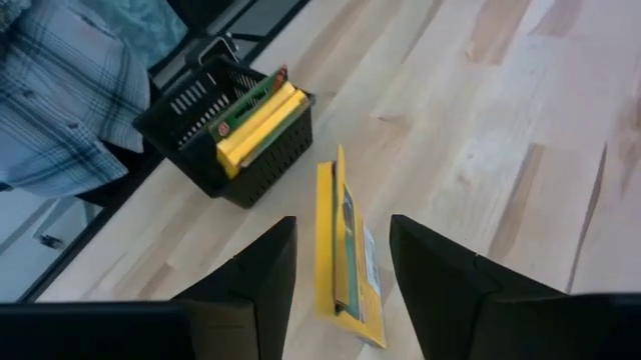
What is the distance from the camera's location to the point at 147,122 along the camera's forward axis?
31.4 centimetres

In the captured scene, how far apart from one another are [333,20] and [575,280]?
14.71 inches

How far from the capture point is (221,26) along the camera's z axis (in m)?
2.300

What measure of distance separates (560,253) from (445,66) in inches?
7.73

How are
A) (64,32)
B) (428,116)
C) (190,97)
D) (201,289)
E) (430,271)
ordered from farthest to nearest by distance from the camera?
(64,32) → (190,97) → (428,116) → (430,271) → (201,289)

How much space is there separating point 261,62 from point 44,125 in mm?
635

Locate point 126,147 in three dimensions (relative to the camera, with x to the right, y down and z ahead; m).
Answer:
(-0.536, -0.092, 0.900)

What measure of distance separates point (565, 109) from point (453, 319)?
256 millimetres

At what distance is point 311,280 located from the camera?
9.13 inches

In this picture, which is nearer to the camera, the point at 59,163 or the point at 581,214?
the point at 581,214

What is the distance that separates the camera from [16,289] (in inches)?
56.31

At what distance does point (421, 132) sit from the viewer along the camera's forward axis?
27.9 cm

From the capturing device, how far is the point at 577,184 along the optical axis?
0.713 feet

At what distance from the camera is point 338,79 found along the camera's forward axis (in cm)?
34.8

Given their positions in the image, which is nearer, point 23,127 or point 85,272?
point 85,272

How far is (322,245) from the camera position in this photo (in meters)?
0.136

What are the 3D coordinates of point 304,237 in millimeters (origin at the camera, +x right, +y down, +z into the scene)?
(-12, 44, 254)

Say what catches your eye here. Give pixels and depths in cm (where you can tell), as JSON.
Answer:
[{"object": "crayon box", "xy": [349, 249]}, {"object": "black basket", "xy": [274, 158], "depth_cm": 26.5}]
